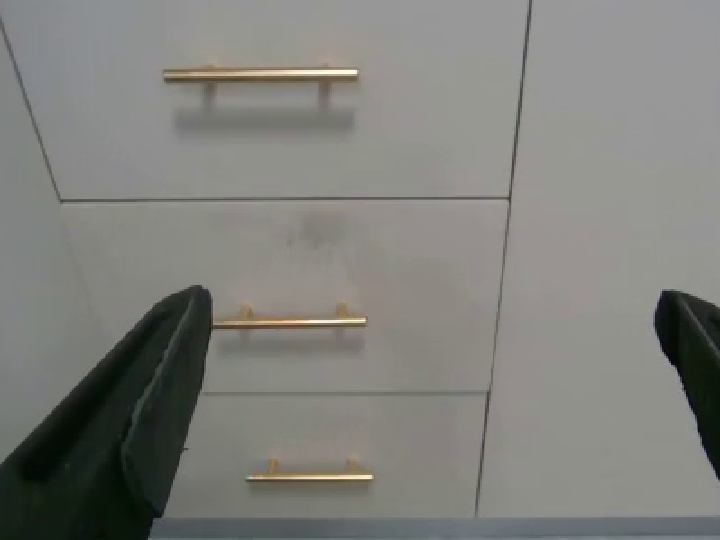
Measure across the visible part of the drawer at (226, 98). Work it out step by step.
True size ≈ 41.0 cm
Endpoints: (29, 98), (516, 98)
Apparent size = 516 - 29 = 487 px
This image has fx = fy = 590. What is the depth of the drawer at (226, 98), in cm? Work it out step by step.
Depth = focal length × true size / apparent size = 590 × 41.0 / 487 = 49.7 cm
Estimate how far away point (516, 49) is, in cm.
48.7
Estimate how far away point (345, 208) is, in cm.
55.8
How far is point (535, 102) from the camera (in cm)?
51.0
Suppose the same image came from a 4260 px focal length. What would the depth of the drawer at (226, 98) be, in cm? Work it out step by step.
Depth = focal length × true size / apparent size = 4260 × 41.0 / 487 = 358.6 cm
